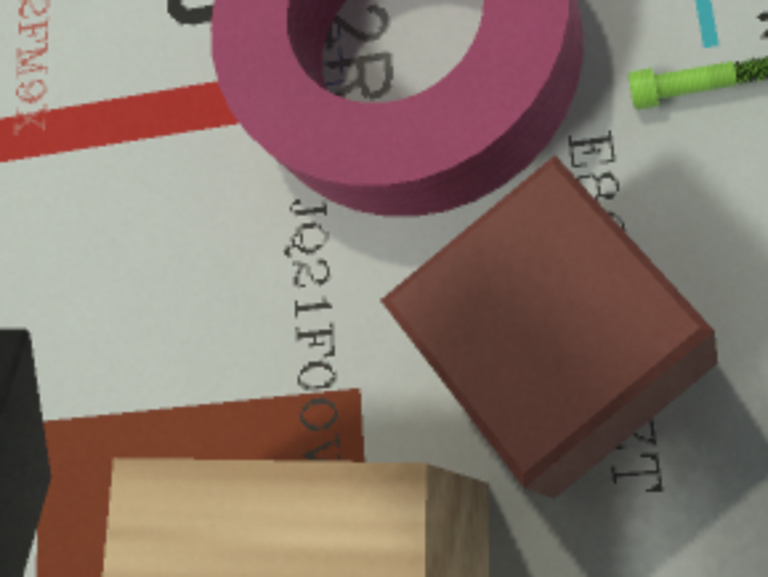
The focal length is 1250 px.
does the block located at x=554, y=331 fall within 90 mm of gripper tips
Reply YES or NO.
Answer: YES
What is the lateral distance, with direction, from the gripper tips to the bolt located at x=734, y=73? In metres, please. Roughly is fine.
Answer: Right 0.05 m
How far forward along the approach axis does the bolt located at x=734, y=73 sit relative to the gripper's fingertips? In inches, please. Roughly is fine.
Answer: 3 in
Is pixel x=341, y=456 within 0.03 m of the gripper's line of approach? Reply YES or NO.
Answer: NO
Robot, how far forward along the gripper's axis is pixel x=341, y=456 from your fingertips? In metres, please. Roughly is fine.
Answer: 0.06 m
